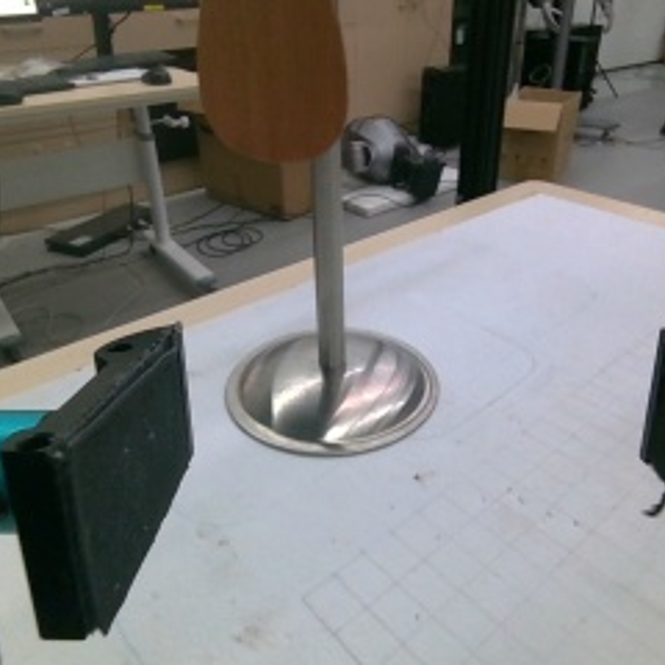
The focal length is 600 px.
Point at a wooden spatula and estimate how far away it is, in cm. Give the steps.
Pixel: (272, 87)
Edges: (200, 81), (344, 81)
Size in the image = 344 − 200 = 144 px
True size ≈ 6.8 cm
Distance = focal length × true size ÷ size in the image = 600 × 6.8 ÷ 144 = 28.3 cm
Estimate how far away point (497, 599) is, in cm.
28.3
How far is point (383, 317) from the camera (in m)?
0.515
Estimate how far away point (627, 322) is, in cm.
50.3
